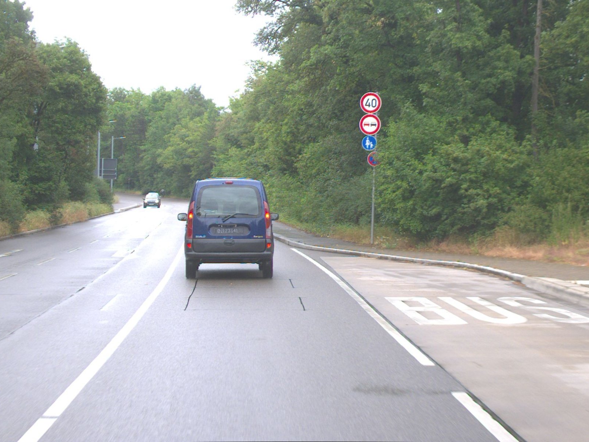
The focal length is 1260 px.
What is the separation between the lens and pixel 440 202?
32587 millimetres

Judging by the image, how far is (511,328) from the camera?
1468cm

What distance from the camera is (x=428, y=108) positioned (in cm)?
3713

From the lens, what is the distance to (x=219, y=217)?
2203 centimetres

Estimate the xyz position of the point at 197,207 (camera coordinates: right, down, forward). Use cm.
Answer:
(-170, -24, 2212)

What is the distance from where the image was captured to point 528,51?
37.1m

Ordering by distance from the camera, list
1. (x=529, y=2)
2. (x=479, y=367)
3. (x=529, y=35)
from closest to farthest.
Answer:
(x=479, y=367)
(x=529, y=2)
(x=529, y=35)

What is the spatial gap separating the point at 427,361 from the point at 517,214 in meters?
19.1

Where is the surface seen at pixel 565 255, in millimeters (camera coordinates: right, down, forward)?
(5881, 737, 27314)

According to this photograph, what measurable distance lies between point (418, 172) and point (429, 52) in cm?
599

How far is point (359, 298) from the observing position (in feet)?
61.5

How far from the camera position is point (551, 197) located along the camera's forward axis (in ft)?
102

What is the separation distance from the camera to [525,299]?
18.8 metres

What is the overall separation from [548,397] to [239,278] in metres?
13.5

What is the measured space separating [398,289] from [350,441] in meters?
12.4

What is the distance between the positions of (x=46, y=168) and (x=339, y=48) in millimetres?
22542

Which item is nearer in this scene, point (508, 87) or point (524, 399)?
point (524, 399)

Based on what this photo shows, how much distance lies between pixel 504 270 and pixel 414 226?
10094 mm

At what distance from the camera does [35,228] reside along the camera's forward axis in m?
47.7

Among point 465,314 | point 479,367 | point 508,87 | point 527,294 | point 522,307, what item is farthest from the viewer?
point 508,87

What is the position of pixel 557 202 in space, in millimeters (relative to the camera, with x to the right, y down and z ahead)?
(6408, -461, 30753)

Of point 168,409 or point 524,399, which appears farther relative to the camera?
point 524,399

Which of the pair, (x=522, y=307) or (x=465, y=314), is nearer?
(x=465, y=314)
